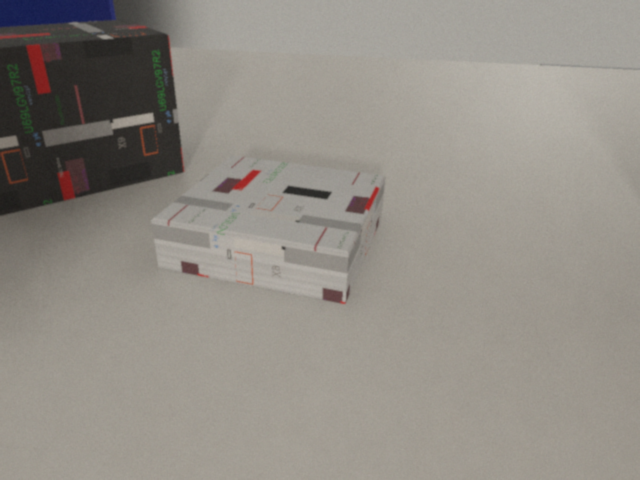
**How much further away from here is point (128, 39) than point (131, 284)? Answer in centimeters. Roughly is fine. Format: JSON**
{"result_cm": 5}

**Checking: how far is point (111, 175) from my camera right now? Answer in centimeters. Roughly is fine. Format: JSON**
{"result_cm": 29}

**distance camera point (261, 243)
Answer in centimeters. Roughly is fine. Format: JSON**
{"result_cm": 20}

